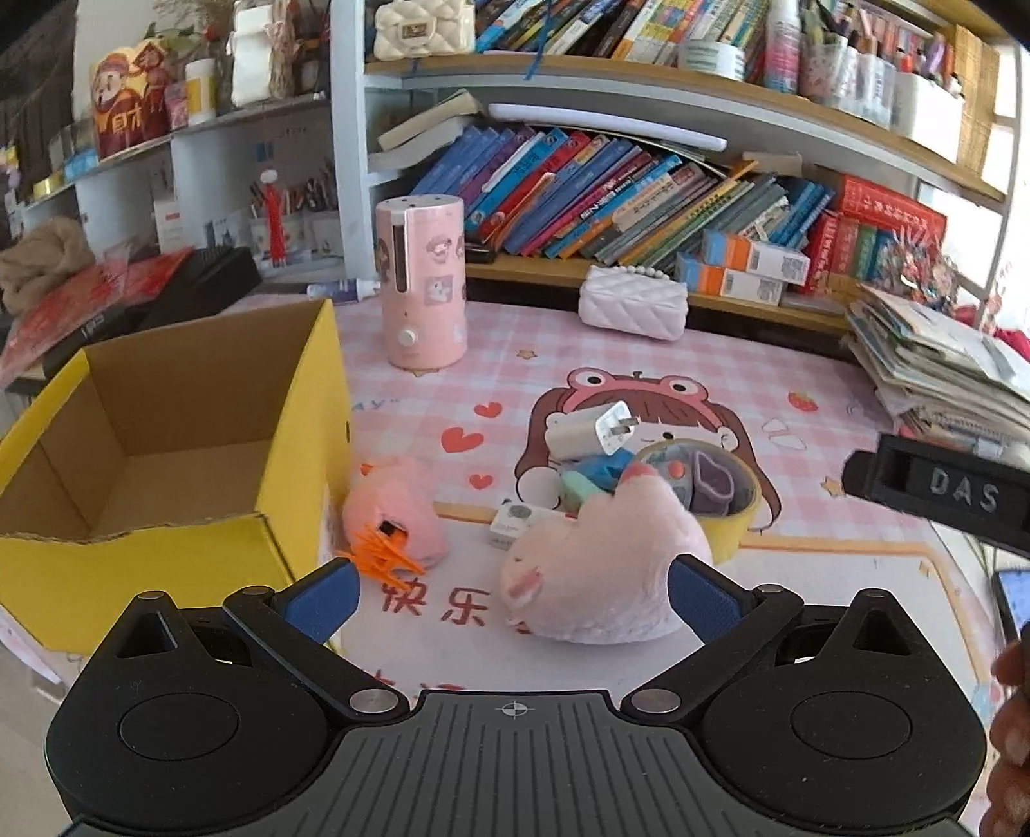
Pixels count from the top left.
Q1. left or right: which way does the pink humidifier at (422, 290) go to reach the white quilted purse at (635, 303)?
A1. right

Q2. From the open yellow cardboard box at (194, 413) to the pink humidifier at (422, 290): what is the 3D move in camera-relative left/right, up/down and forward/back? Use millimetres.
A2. right: 191 mm, then up: 111 mm, then forward: 67 mm

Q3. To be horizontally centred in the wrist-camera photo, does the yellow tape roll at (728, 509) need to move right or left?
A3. left

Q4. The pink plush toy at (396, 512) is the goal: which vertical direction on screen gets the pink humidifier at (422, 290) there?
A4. down

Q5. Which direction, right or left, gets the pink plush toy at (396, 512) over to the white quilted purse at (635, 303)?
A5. right

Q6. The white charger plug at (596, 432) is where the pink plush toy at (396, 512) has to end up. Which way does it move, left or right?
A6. right

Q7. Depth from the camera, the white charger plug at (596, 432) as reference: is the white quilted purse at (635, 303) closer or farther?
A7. farther

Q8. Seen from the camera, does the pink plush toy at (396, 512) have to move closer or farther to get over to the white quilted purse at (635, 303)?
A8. farther

